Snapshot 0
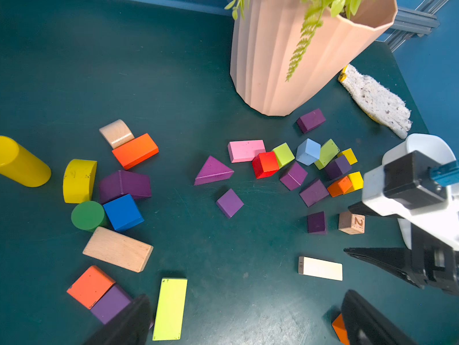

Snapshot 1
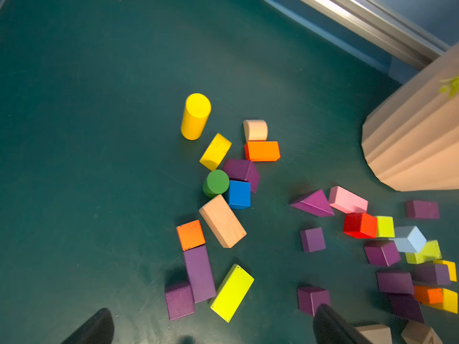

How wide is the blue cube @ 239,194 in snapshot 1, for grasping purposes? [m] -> 0.030
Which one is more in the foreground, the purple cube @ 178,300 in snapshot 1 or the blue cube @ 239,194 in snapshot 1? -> purple cube
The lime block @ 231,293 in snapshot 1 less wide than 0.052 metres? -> yes
